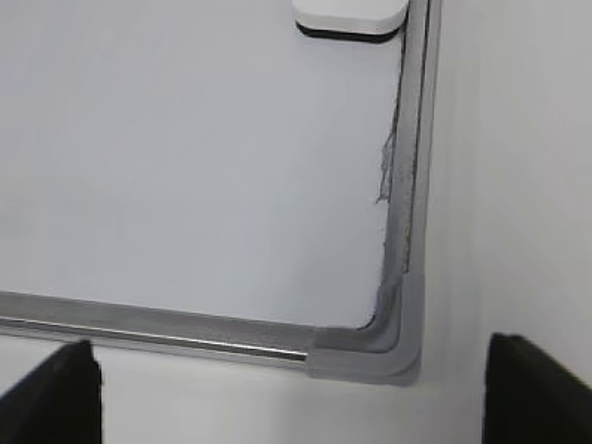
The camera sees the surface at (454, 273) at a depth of 13.0 inches.
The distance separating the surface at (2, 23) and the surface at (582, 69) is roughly 12.1 inches.
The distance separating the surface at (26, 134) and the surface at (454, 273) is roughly 8.7 inches.
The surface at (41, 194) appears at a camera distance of 14.0 inches.
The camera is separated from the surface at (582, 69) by 14.6 inches.
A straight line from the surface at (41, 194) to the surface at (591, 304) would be 10.2 inches long.
